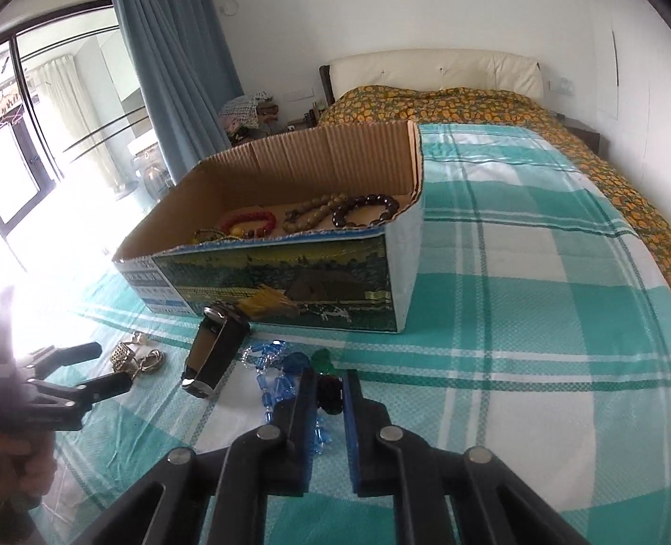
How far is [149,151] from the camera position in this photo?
2.095 metres

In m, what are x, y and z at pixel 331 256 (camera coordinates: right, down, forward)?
(-0.002, -0.009, 0.155)

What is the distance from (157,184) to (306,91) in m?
1.504

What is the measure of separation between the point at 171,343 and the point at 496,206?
0.362m

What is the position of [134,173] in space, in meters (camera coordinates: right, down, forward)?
(-1.976, -1.042, 2.256)

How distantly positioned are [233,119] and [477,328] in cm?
236.4

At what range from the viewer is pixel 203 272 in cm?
19.4

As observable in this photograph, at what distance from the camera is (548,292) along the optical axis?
7.11 inches

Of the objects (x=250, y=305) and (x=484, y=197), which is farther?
(x=484, y=197)

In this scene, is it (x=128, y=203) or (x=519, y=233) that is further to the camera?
(x=128, y=203)

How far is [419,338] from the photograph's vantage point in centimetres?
18.4

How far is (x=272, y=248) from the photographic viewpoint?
0.161 metres

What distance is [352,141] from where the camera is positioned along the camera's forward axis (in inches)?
11.64

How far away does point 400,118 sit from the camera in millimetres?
1642

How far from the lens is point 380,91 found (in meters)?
1.735

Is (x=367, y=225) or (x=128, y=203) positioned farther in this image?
(x=128, y=203)

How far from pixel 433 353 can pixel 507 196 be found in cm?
23.0
